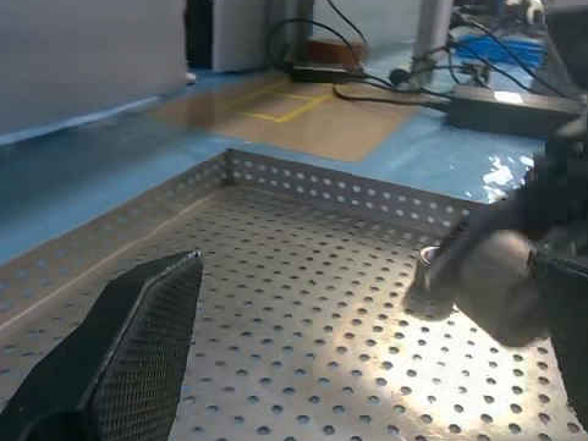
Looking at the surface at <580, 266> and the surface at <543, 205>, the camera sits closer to the surface at <580, 266>.
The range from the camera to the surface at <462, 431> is 9 inches.
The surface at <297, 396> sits 10 inches from the camera.
